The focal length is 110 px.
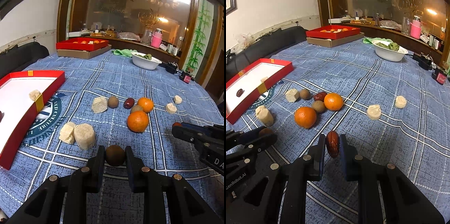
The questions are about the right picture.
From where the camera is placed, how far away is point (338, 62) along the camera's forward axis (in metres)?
0.308

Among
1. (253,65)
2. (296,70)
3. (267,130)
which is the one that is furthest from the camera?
(253,65)

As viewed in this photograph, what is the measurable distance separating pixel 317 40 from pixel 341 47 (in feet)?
0.465

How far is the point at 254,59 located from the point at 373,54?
1.228m

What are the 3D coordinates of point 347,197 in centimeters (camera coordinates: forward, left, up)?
(9.7, -1.3, -10.3)

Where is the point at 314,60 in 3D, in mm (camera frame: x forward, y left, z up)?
(332, 78, 180)

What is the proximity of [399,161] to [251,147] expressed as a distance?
0.644 ft

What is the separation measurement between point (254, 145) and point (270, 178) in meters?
0.080

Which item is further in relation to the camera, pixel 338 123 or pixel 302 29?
pixel 302 29

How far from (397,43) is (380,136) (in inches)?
30.59

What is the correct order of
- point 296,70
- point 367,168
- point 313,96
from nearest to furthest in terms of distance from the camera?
1. point 367,168
2. point 313,96
3. point 296,70

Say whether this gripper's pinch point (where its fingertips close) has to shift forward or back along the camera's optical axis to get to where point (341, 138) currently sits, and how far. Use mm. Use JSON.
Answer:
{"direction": "back", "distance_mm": 18}

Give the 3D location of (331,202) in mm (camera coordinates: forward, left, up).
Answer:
(93, 5, -108)

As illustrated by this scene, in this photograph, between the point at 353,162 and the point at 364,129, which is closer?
the point at 353,162

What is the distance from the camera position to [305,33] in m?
1.051

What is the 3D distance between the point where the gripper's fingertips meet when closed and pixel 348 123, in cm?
4.9

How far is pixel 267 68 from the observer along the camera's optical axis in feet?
1.067

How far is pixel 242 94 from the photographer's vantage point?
0.230 m

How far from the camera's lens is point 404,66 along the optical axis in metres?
0.299

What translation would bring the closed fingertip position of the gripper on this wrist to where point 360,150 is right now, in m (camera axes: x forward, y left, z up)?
(0.010, -0.039, -0.016)

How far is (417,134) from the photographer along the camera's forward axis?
0.478ft

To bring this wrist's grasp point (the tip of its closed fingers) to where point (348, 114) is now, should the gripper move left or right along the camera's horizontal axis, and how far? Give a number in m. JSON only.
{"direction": "right", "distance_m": 0.024}

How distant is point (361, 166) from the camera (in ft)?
0.227

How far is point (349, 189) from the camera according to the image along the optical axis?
10.4 cm

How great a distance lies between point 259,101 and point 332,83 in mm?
191

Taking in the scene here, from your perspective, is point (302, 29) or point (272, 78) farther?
point (302, 29)

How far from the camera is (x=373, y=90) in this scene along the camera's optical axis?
0.215 m
